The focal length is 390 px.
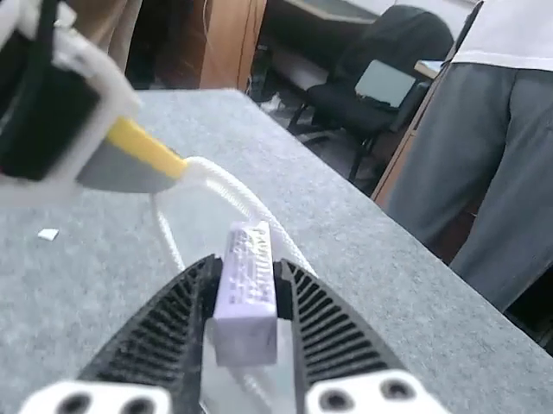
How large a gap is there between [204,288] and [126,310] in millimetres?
273

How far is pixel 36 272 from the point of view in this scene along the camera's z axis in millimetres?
357

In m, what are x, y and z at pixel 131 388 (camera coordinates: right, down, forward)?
(-0.026, 0.035, 0.075)

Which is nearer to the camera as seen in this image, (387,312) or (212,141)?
(387,312)

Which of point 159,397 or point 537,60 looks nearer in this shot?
point 159,397

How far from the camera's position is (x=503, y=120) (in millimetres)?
732

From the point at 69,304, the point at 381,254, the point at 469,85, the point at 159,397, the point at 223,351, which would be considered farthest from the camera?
the point at 469,85

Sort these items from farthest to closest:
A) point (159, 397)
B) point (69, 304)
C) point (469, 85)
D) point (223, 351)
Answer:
1. point (469, 85)
2. point (69, 304)
3. point (223, 351)
4. point (159, 397)

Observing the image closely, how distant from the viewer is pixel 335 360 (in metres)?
0.088

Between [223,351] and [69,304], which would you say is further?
[69,304]

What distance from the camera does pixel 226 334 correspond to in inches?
4.40

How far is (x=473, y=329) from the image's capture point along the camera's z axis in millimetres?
450

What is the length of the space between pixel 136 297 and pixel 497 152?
72.1cm

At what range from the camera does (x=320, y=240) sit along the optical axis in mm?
496

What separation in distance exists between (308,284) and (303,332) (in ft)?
0.072

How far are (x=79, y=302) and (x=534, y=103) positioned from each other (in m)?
0.730

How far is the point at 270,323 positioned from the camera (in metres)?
0.110

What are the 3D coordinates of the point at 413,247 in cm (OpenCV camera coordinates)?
(19.3, 6.2, 53.4)

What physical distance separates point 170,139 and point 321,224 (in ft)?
0.833

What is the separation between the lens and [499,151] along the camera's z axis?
0.770 metres

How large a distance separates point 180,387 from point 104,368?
0.016 metres

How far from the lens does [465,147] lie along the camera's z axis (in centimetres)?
78.6

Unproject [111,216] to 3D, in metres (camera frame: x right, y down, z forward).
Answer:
(-0.173, 0.016, 0.427)
